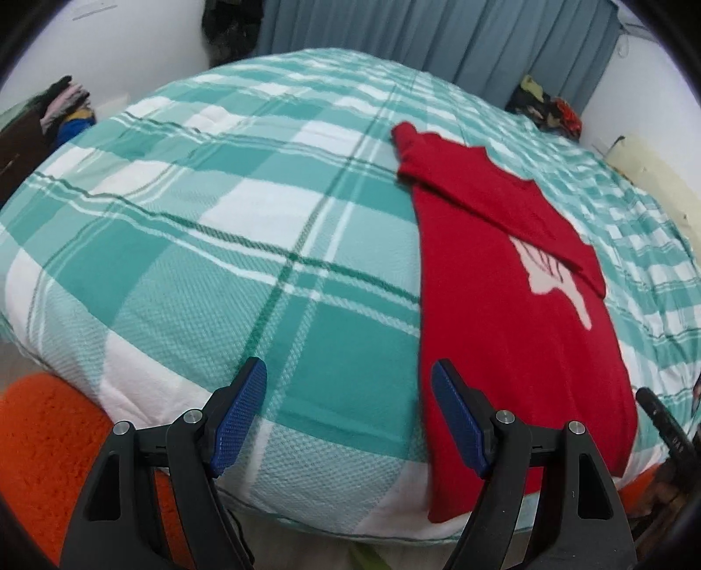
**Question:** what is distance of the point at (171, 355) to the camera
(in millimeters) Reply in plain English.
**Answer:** The point at (171, 355) has a depth from the camera of 109 millimeters.

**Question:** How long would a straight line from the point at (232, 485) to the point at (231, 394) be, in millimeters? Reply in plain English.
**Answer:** From the point at (232, 485) to the point at (231, 394) it is 64 millimeters.

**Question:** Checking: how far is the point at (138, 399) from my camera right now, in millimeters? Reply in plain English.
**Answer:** From the lens, the point at (138, 399) is about 98 millimeters away.

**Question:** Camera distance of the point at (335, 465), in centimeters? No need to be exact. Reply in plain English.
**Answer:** Looking through the camera, the point at (335, 465) is about 11 centimeters away.

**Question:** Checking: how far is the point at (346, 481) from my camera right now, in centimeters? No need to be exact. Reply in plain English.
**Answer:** The point at (346, 481) lies at roughly 11 centimeters from the camera.

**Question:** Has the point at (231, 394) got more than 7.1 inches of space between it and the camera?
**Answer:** no

